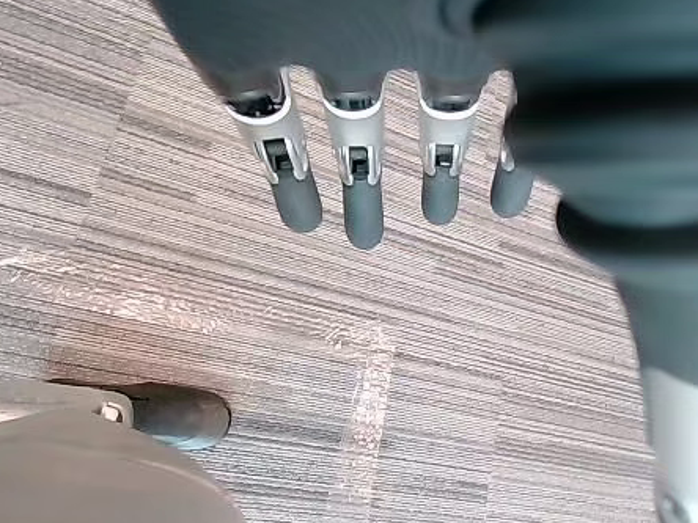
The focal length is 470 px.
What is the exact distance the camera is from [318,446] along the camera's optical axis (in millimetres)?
563

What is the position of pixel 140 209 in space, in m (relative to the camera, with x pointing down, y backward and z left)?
(-0.056, -0.565, 0.229)

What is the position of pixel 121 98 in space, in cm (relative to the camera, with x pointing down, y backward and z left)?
(-18.2, -58.3, 25.2)

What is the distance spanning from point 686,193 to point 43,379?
0.59 m

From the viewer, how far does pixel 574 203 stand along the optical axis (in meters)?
0.06

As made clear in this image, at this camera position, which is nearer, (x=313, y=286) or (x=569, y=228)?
(x=569, y=228)

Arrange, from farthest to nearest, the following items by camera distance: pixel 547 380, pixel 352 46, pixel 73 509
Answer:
pixel 547 380, pixel 73 509, pixel 352 46

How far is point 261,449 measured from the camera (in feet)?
1.80

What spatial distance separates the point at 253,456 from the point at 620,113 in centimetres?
56.8

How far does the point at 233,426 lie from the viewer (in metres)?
0.54

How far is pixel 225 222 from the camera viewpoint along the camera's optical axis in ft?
1.92

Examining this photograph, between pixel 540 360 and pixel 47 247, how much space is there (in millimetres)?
624

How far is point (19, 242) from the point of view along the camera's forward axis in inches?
21.00

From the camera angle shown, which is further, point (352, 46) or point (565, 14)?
point (352, 46)

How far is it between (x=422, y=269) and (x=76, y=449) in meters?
0.49

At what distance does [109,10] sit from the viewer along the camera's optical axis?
0.60 metres

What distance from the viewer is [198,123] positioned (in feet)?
1.97

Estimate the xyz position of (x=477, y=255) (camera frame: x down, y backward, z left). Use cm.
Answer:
(-1.0, -66.4, -18.5)

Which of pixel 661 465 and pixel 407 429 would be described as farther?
pixel 407 429

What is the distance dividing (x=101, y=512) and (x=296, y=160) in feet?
0.47

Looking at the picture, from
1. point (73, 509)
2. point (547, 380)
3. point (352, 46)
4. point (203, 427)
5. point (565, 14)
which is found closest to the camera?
point (565, 14)

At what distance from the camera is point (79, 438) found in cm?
21.1

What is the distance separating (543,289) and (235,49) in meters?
0.68
